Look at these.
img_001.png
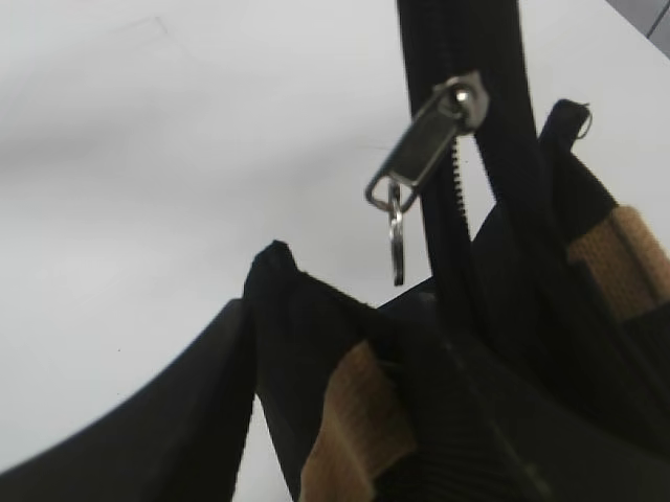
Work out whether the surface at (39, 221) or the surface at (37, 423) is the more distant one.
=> the surface at (39, 221)
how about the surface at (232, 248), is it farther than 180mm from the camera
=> yes
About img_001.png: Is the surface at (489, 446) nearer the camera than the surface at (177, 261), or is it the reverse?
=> the surface at (489, 446)
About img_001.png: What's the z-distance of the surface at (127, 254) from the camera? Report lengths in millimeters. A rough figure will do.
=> 365mm
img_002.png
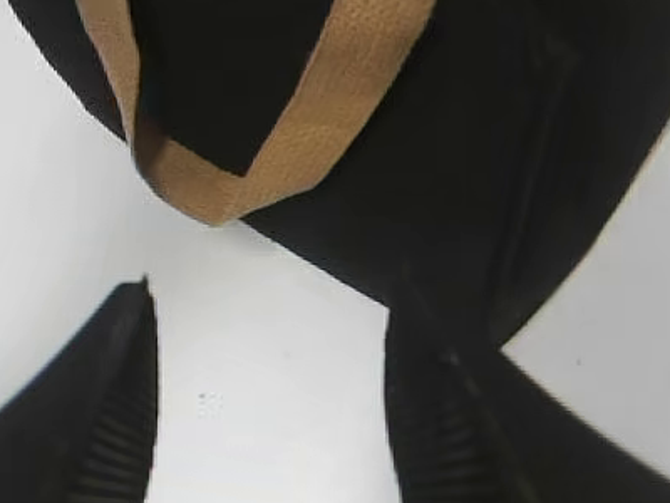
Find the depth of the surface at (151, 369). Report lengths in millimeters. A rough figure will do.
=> 113mm
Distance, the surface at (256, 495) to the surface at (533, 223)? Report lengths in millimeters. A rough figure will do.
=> 179mm
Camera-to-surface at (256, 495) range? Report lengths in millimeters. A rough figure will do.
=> 372mm
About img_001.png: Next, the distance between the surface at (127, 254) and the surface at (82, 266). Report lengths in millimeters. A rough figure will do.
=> 32mm
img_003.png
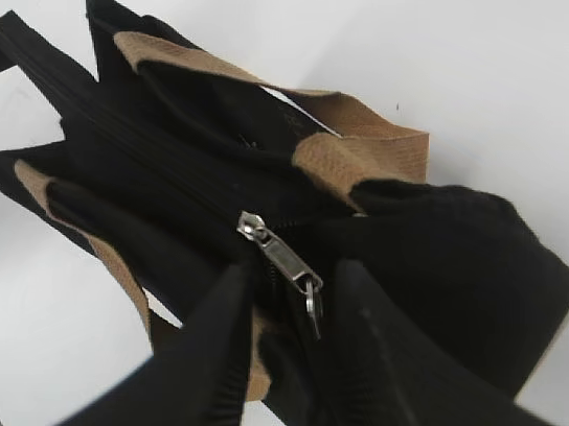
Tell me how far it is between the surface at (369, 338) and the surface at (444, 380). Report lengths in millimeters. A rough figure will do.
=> 15mm
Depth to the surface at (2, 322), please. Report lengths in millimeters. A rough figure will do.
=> 469mm
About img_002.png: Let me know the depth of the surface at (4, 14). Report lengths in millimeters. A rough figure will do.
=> 451mm
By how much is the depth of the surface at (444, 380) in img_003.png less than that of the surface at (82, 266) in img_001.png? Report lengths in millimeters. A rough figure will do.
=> 289mm
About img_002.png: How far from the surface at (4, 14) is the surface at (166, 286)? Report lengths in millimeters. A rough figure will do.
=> 193mm
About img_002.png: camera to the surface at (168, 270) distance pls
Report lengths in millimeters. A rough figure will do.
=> 401mm
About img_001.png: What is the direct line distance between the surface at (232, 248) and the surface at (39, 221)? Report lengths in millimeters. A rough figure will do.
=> 149mm
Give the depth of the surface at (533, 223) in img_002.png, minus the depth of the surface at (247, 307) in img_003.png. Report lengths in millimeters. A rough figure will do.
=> 171mm
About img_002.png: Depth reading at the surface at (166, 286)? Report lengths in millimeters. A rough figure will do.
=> 400mm
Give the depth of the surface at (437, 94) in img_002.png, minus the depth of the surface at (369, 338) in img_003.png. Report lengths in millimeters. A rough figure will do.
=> 154mm
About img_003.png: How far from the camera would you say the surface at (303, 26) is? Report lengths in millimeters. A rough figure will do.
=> 401mm
